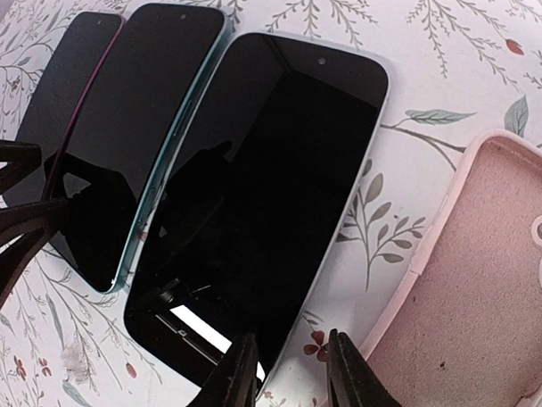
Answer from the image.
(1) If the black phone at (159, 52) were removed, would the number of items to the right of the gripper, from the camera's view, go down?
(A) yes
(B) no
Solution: B
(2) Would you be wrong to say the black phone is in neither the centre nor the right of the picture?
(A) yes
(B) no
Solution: B
